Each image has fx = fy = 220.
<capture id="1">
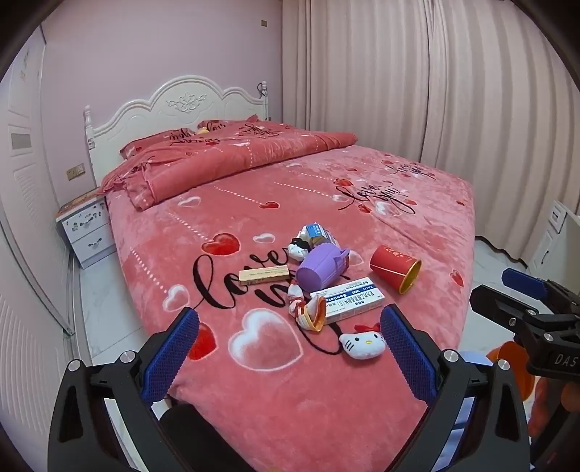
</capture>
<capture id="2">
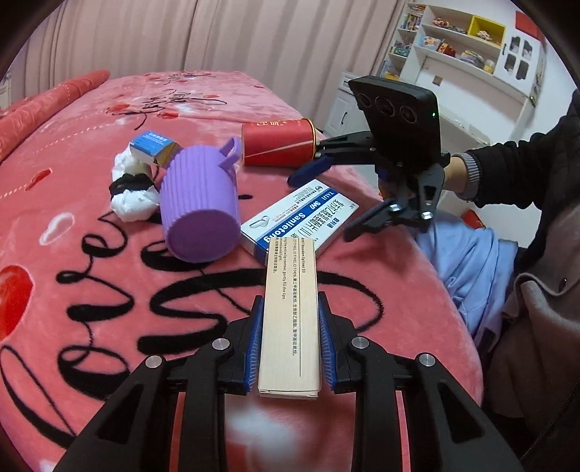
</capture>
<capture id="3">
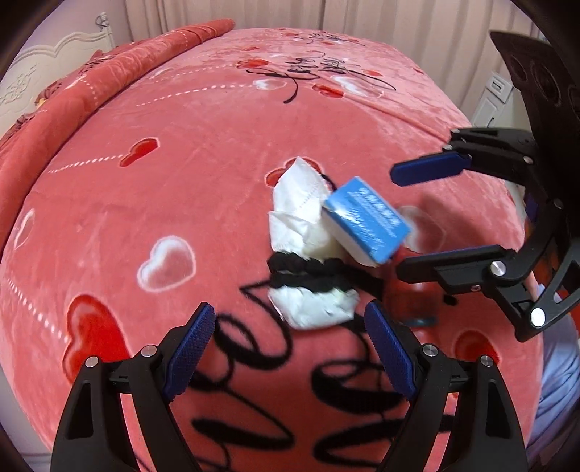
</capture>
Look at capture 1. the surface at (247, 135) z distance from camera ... 135.2 cm
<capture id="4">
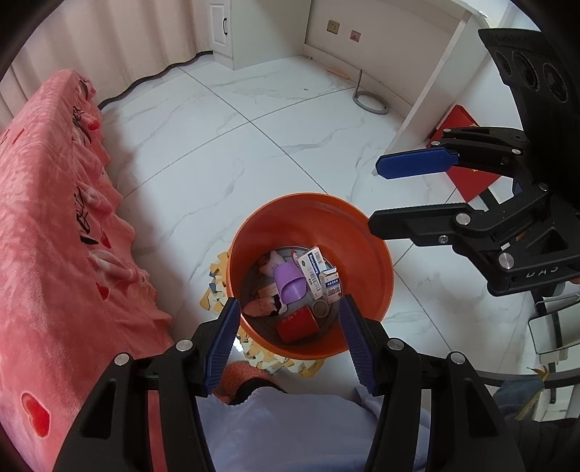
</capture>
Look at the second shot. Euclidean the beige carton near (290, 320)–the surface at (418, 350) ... 11.9 cm
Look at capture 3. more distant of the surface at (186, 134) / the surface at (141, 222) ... the surface at (186, 134)
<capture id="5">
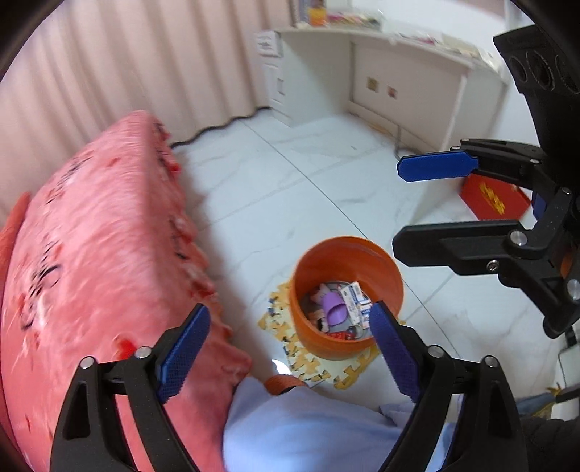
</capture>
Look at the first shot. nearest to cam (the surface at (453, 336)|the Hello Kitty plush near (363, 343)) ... the Hello Kitty plush near (363, 343)
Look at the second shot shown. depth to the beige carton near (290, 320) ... 10.0 cm
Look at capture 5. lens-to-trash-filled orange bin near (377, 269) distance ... 49.2 cm
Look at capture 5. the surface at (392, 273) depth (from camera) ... 42.7 cm
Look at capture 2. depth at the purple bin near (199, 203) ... 12.7 cm
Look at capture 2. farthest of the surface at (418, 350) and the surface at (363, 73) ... the surface at (363, 73)
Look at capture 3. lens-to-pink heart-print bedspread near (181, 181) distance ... 18.6 cm
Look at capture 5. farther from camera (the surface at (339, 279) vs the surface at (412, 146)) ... the surface at (412, 146)
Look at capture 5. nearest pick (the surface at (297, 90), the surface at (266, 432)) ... the surface at (266, 432)
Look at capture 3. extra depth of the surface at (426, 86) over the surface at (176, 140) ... 16.1 cm
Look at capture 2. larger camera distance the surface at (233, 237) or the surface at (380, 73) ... the surface at (380, 73)
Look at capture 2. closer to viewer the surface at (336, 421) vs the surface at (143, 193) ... the surface at (336, 421)
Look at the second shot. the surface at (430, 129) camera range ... 13.6 cm
